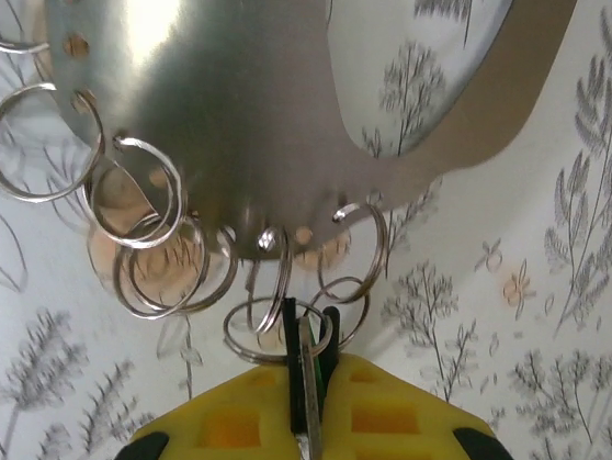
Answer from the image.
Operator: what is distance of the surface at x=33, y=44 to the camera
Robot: 0.079 m
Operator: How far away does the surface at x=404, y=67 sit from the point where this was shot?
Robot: 0.102 m
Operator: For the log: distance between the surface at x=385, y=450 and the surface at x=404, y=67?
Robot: 0.082 m
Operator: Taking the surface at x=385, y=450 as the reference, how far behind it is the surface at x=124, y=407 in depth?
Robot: 0.046 m
